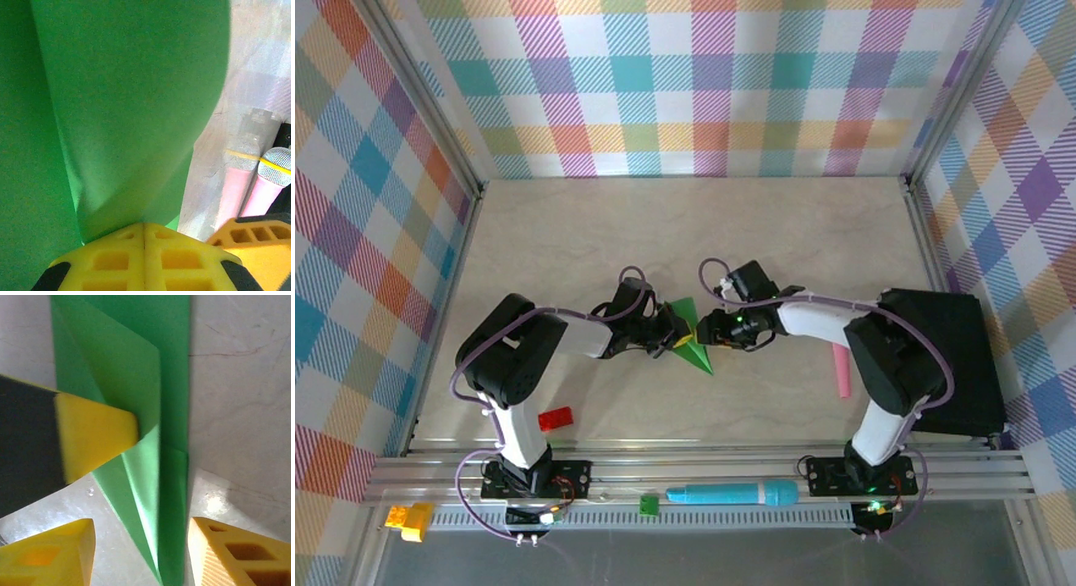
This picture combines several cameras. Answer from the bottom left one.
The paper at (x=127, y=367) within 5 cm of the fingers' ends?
no

